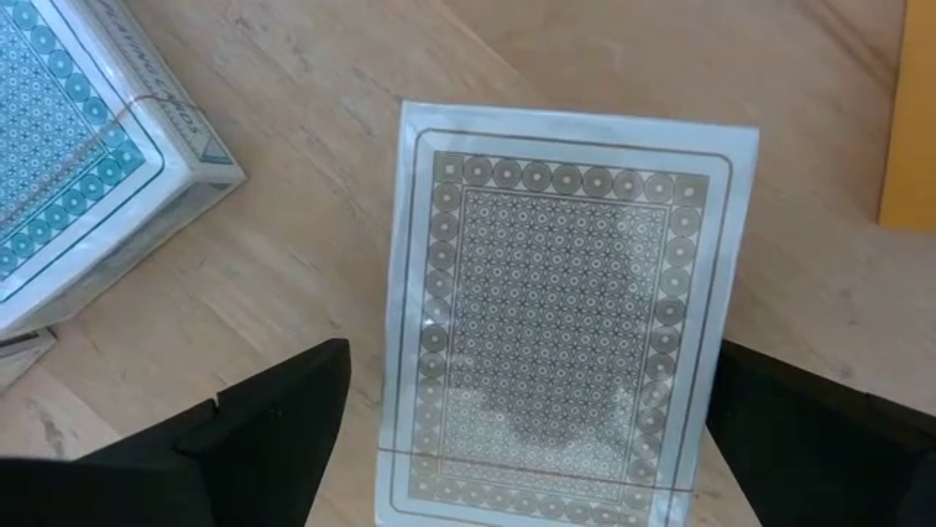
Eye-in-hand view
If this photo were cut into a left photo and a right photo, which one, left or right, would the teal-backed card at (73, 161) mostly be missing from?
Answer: Right
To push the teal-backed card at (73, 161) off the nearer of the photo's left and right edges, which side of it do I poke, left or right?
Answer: Right
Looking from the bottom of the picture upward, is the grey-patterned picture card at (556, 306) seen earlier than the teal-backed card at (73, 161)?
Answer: Yes
